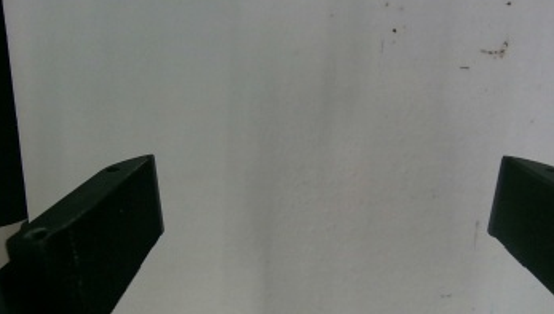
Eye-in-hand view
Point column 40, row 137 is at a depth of 17.7 cm.
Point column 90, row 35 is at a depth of 16.9 cm.
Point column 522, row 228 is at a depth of 8.6 cm.
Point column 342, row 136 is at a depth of 17.7 cm.
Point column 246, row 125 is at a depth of 17.7 cm.
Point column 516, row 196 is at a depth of 8.8 cm.
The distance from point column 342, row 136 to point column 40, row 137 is 15.2 cm.
